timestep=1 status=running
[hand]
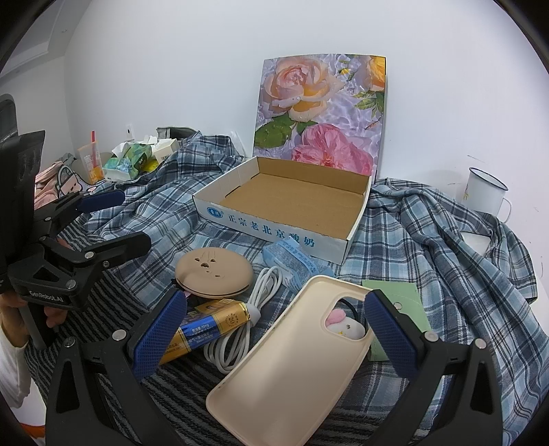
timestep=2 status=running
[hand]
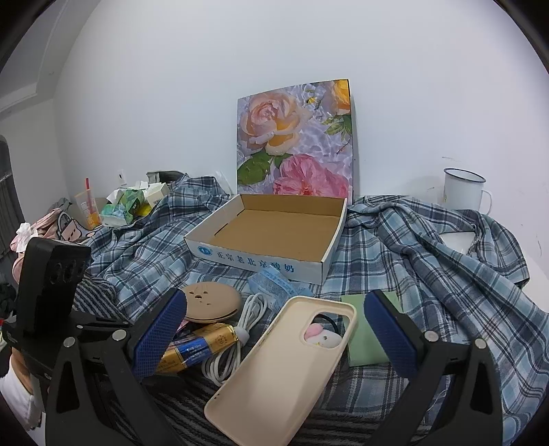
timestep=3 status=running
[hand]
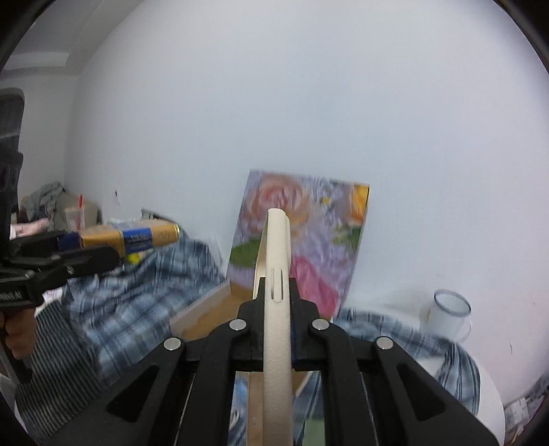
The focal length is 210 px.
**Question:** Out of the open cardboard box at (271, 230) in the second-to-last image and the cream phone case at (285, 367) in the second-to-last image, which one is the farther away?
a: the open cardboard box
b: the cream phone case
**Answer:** a

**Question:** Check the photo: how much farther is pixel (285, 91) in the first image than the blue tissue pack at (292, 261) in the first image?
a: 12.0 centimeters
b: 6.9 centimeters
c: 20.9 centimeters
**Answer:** c

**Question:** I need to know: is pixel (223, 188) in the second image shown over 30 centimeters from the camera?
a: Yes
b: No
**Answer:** a

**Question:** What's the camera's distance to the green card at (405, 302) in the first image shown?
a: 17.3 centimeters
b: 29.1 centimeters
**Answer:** a

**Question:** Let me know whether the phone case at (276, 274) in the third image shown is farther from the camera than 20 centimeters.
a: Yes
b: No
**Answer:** b

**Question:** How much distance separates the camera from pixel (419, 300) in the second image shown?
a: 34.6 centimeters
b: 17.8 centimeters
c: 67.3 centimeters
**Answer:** b

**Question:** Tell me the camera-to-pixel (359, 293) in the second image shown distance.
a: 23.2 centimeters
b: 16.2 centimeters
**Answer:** a

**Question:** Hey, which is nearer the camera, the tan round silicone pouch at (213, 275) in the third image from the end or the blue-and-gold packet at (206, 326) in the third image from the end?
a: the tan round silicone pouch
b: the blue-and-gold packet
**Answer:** b

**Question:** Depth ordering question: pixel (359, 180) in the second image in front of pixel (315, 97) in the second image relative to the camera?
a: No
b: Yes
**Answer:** a

